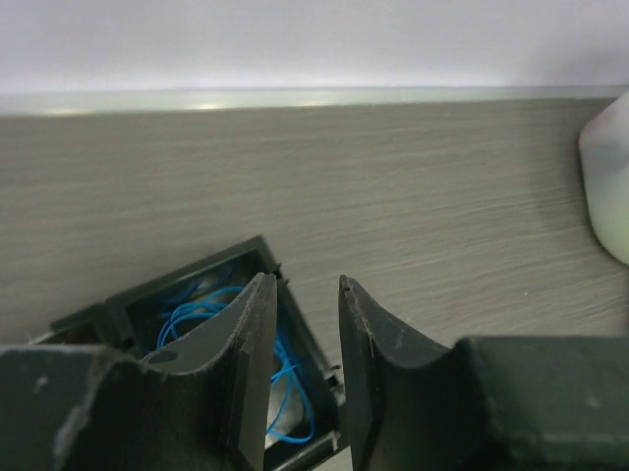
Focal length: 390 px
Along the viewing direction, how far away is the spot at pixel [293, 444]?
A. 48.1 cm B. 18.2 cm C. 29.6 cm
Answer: C
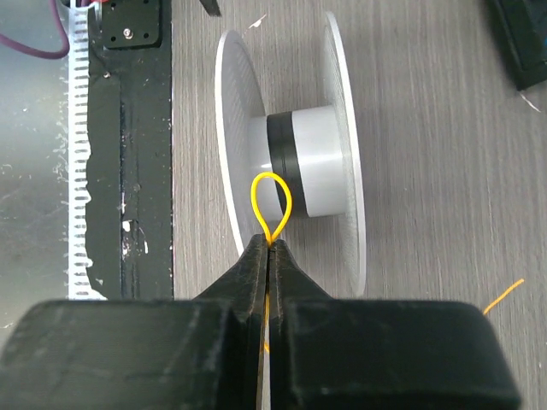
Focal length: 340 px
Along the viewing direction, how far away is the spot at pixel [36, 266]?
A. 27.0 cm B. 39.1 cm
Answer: B
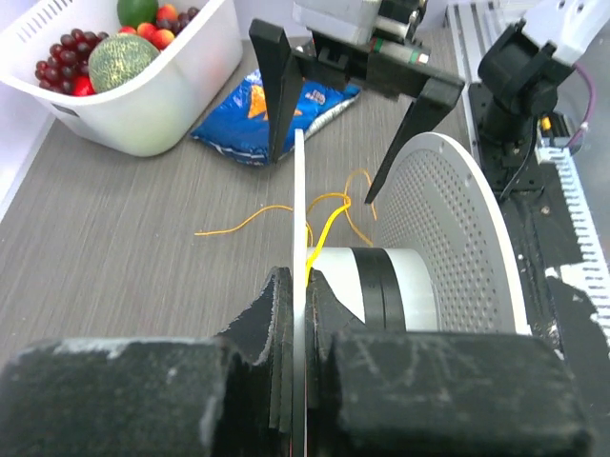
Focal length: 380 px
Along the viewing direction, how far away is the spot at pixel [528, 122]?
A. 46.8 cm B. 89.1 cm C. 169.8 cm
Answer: A
